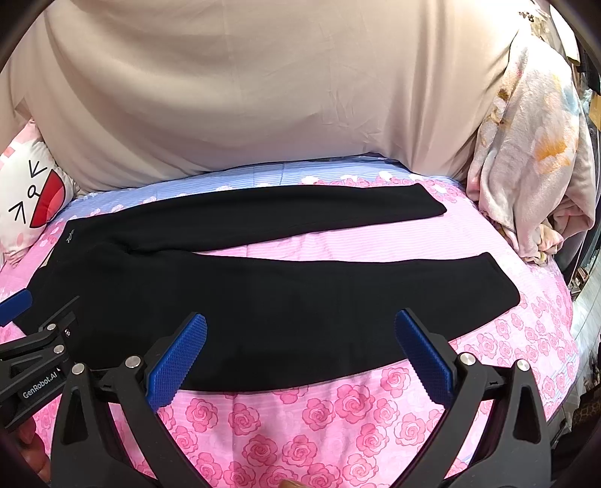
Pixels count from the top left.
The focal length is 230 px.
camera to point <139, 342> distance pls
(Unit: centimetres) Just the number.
20.1
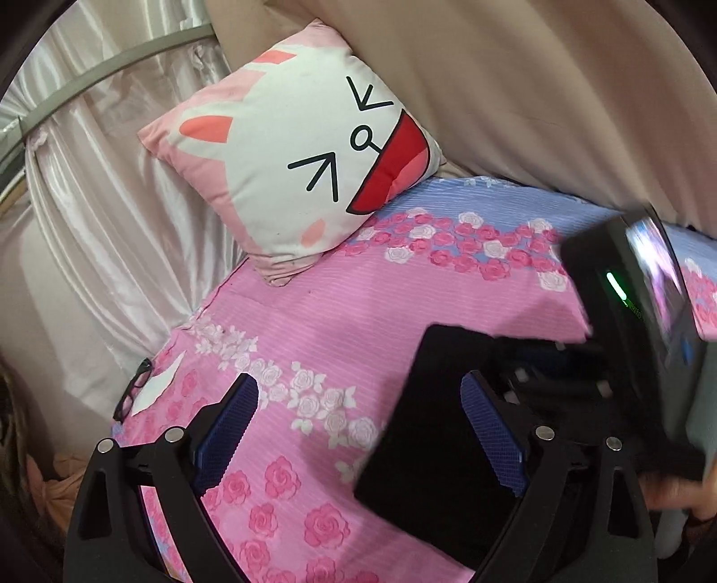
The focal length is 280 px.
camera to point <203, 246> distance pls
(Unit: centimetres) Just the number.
42.1
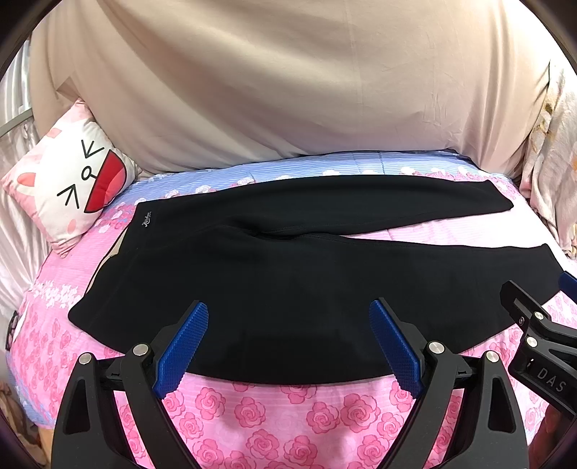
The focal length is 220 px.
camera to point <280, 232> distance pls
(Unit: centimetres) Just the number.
31.1
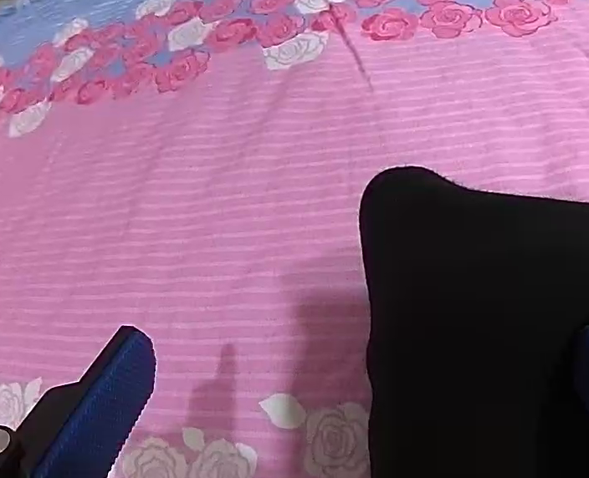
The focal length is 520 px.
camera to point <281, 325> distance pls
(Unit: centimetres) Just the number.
17.6
